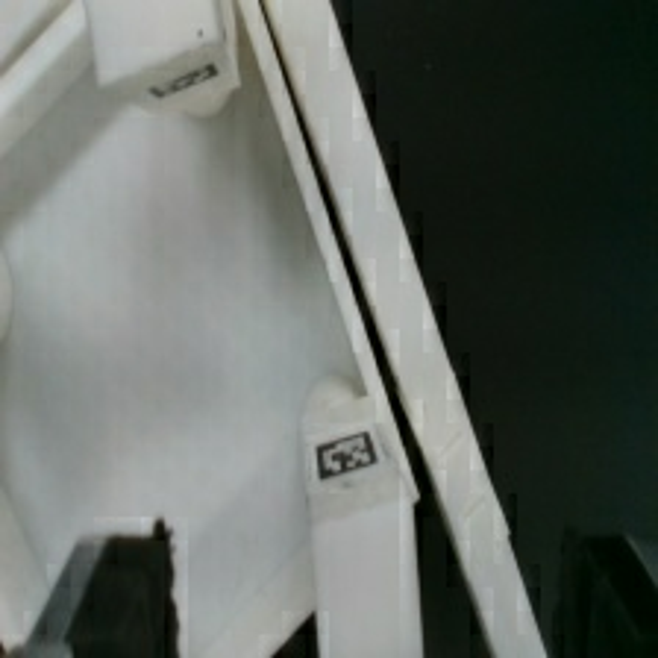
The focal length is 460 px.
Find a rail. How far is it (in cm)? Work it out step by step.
Pixel: (368, 236)
Edge pixels: (383, 336), (433, 319)
Size in the image = √((433 - 383)² + (336 - 319)²) = 53 px
True size ≈ 2.1 cm
Distance = focal length × true size / size in the image = 460 × 2.1 / 53 = 18.2 cm
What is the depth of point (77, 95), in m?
0.194
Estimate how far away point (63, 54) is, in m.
0.176
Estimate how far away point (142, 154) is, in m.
0.199
